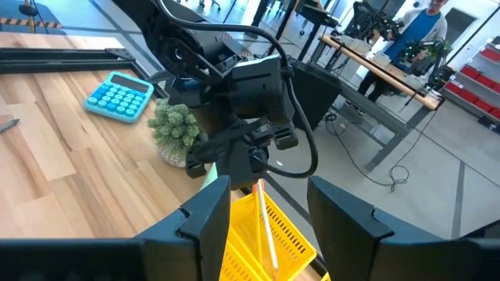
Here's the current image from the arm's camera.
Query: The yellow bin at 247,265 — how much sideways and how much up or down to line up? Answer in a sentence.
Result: I'd say 0.013 m to the left and 0.241 m down.
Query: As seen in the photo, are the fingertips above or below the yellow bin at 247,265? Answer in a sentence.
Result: In the photo, the fingertips are above the yellow bin at 247,265.
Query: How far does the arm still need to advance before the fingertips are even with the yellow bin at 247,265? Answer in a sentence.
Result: It's 0.184 m.
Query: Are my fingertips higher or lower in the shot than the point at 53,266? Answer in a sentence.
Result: The fingertips are higher in the shot.
